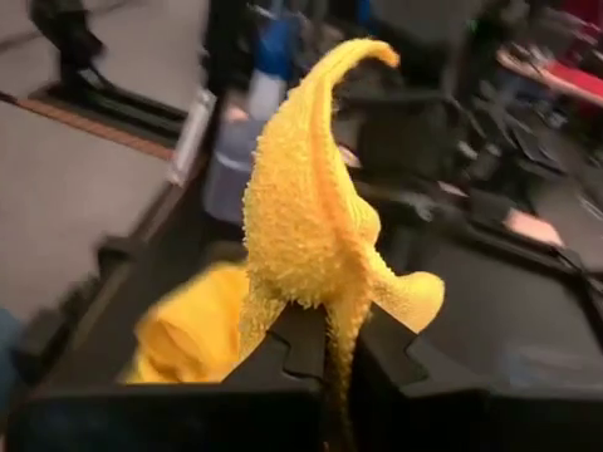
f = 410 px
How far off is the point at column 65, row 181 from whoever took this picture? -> 1.53 meters
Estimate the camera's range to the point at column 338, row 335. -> 0.09 meters
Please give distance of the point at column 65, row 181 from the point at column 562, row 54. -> 3.61 meters
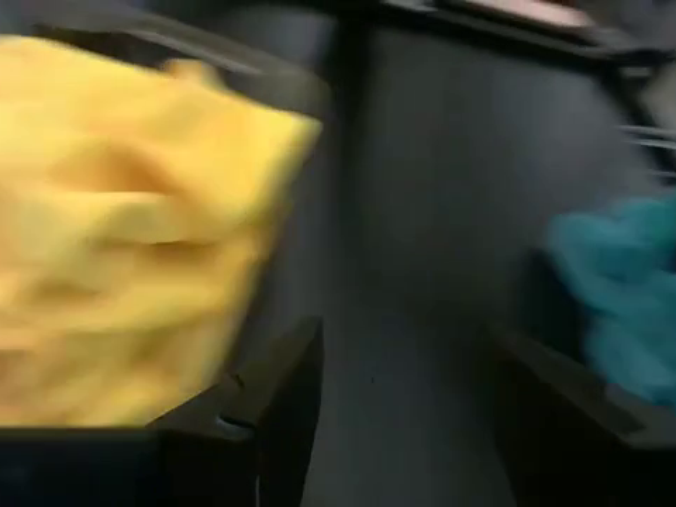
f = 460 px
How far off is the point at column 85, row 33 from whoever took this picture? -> 0.39 meters
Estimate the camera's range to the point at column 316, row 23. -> 0.51 meters
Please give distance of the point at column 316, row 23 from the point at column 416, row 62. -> 0.12 meters
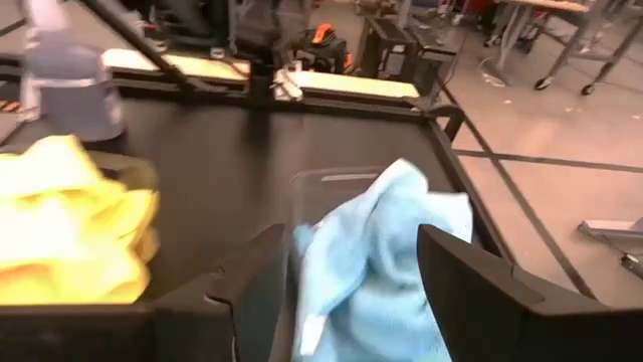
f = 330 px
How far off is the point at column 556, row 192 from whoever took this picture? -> 2.06 meters
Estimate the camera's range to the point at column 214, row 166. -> 0.52 meters
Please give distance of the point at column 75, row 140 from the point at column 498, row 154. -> 2.39 meters
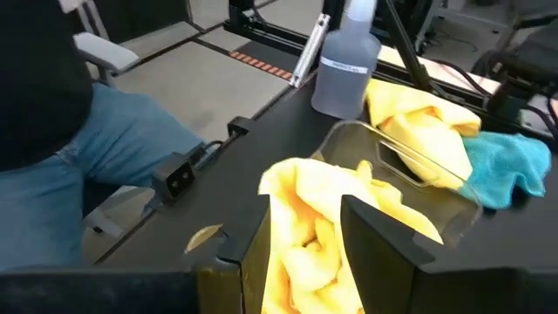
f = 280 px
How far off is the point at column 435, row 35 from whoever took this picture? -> 2.45 meters
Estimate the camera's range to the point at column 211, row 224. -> 0.35 meters
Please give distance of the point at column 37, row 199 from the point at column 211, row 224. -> 0.49 meters
